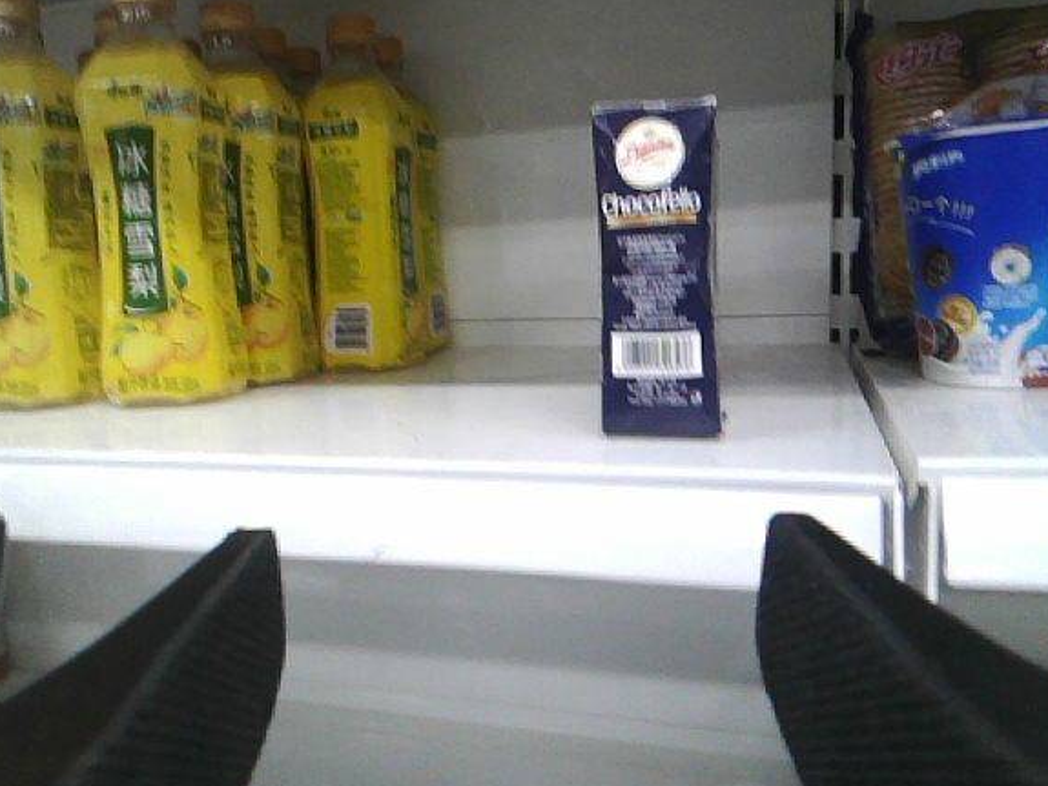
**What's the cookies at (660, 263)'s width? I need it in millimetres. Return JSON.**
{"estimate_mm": 36}

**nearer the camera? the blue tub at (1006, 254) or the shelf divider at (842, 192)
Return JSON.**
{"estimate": "blue tub"}

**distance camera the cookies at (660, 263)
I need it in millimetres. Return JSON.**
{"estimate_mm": 308}

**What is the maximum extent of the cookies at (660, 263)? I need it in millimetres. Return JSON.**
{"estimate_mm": 116}

